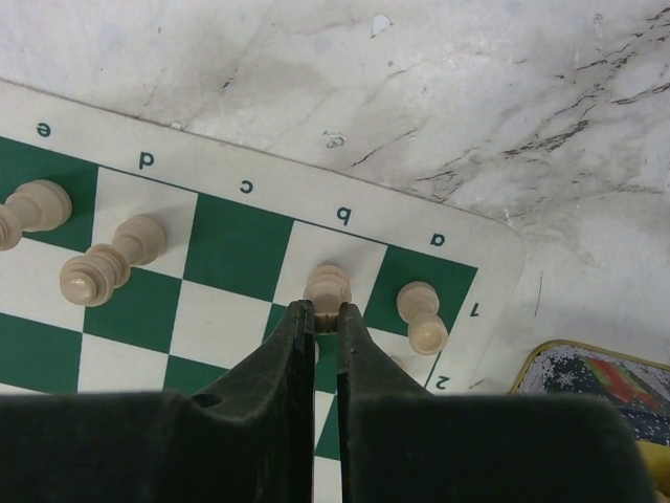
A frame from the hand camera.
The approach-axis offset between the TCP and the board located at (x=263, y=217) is 40 mm.
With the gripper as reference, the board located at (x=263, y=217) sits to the left.
